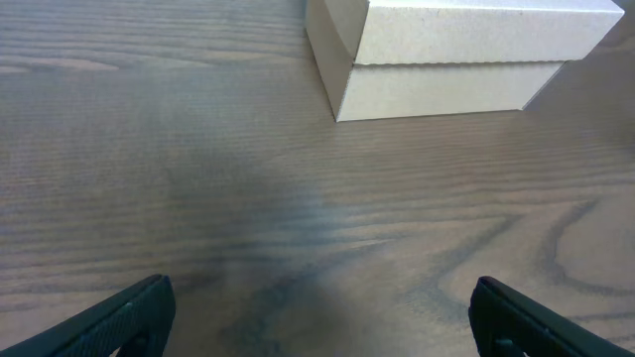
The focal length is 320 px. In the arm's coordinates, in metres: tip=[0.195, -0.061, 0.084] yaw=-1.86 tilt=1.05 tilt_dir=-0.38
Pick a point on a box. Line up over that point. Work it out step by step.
Box: pixel (420, 58)
Going straight down, the gripper lands at: (289, 336)
Gap right in the image ≈ 0.072 m
Gap up in the image ≈ 0.164 m
Image right, in the arm's axes = (cos(yaw), sin(yaw)) = (cos(-1.86), sin(-1.86)) = (-0.285, -0.958)
Image up, in the arm's axes = (-sin(yaw), cos(yaw)) = (0.958, -0.285)
Move = gap right × image right + gap up × image up = 0.072 × (-0.285, -0.958) + 0.164 × (0.958, -0.285) = (0.137, -0.116) m
New position = tip + move = (0.195, -0.061) + (0.137, -0.116) = (0.332, -0.177) m
Distance to move = √(0.137² + (-0.116)²) = 0.180 m
Already lined up (within 0.02 m)? 0.180 ≥ 0.02, so no
